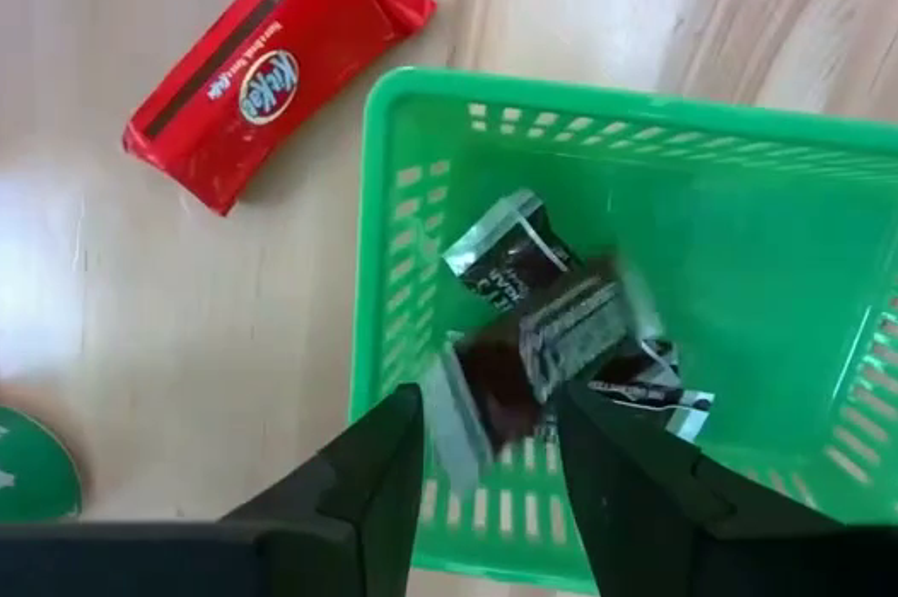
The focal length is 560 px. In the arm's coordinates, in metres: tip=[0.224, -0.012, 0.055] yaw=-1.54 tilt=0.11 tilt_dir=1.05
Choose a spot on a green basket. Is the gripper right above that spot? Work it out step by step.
Green basket: pixel (796, 220)
Where the gripper would land: (494, 349)
Error right in the image ≈ 0.084 m
Error up in the image ≈ 0.028 m
Image right, in the arm's axes = (cos(yaw), sin(yaw)) = (cos(-1.54), sin(-1.54)) = (0.031, -1.000)
Image up, in the arm's axes = (-sin(yaw), cos(yaw)) = (1.000, 0.031)
Move = error right × image right + error up × image up = 0.084 × (0.031, -1.000) + 0.028 × (1.000, 0.031) = (0.031, -0.083) m
New position = tip + move = (0.224, -0.012) + (0.031, -0.083) = (0.255, -0.095) m
Length of the move = √(0.031² + (-0.083)²) = 0.089 m
Lined up (within 0.02 m)? 0.089 ≥ 0.02, so no
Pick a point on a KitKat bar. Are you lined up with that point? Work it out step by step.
KitKat bar: pixel (284, 50)
Where the gripper would land: (494, 349)
Error right in the image ≈ -0.053 m
Error up in the image ≈ 0.073 m
Image right, in the arm's axes = (cos(yaw), sin(yaw)) = (cos(-1.54), sin(-1.54)) = (0.031, -1.000)
Image up, in the arm's axes = (-sin(yaw), cos(yaw)) = (1.000, 0.031)
Move = error right × image right + error up × image up = -0.053 × (0.031, -1.000) + 0.073 × (1.000, 0.031) = (0.071, 0.055) m
New position = tip + move = (0.224, -0.012) + (0.071, 0.055) = (0.295, 0.043) m
Length of the move = √(0.071² + 0.055²) = 0.090 m
Lined up (within 0.02 m)? 0.090 ≥ 0.02, so no
